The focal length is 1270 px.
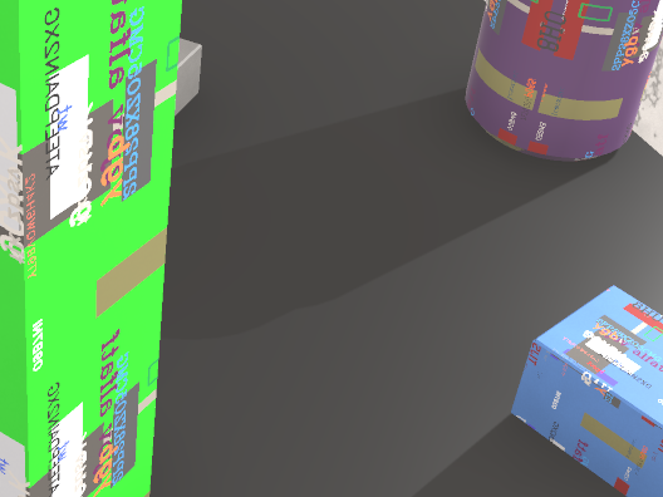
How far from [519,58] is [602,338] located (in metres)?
0.177

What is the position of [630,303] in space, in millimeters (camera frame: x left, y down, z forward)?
(-110, 20, 470)

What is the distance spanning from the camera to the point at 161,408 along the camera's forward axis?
0.448 metres

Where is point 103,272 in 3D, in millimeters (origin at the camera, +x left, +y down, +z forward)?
(58, 6, 324)

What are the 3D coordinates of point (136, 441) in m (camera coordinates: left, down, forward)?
(0.059, 0.058, 0.384)

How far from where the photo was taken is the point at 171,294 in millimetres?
497

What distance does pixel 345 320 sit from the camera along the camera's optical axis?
1.635 feet

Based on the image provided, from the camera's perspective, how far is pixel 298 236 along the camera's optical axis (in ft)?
1.762

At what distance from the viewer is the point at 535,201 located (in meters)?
0.581

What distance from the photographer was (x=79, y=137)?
289mm

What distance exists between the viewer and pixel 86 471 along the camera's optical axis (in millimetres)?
363

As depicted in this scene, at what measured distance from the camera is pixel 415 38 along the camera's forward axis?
2.263 feet

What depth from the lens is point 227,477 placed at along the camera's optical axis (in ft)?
1.401
